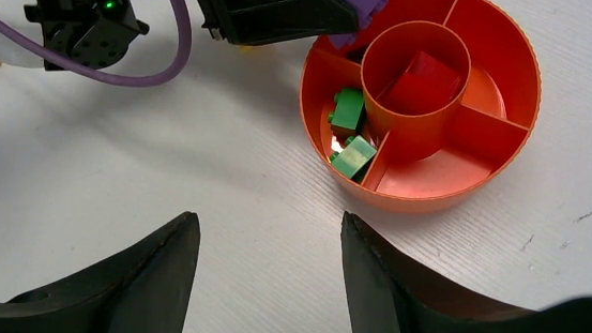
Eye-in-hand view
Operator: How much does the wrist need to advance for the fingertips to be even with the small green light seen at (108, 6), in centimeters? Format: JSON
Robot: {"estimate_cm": 21.2}
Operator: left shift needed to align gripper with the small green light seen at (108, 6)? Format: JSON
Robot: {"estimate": true}
